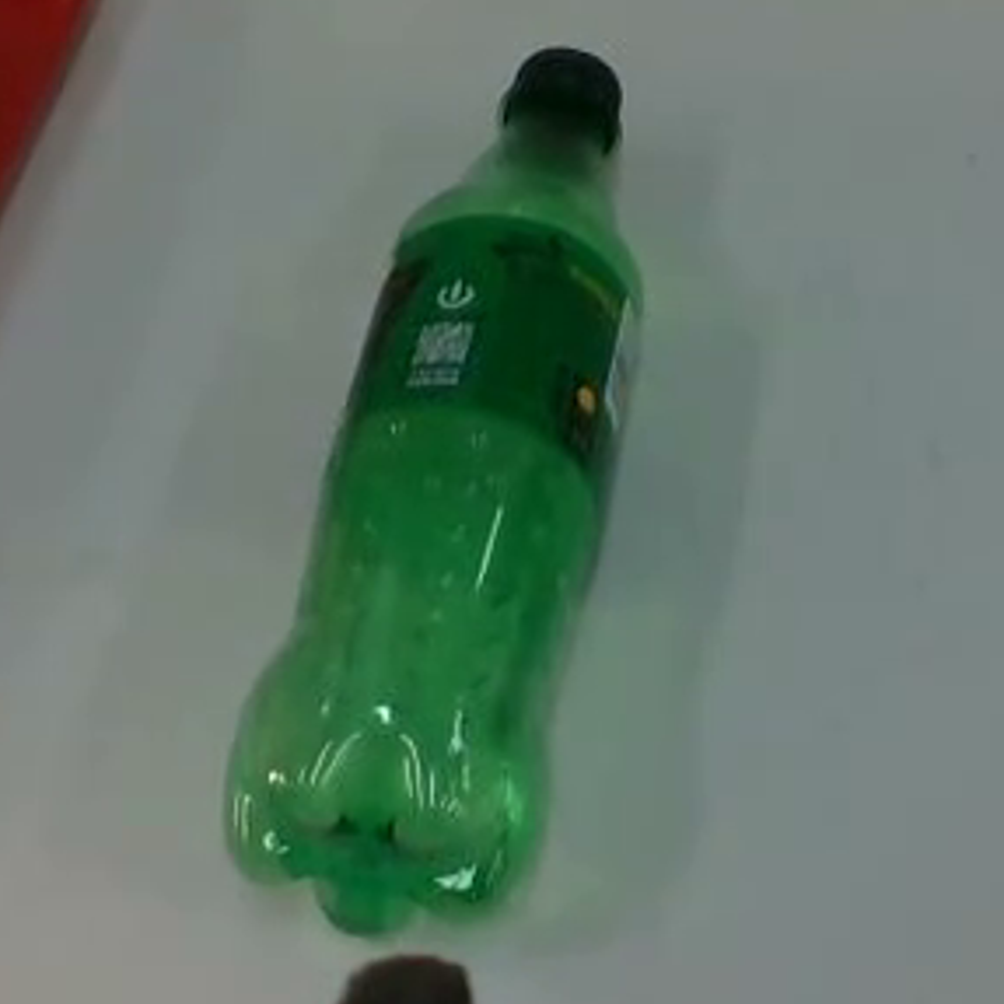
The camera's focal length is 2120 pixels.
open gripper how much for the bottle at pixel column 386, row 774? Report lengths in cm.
6.1 cm.
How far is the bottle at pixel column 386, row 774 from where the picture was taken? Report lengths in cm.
40.9 cm.
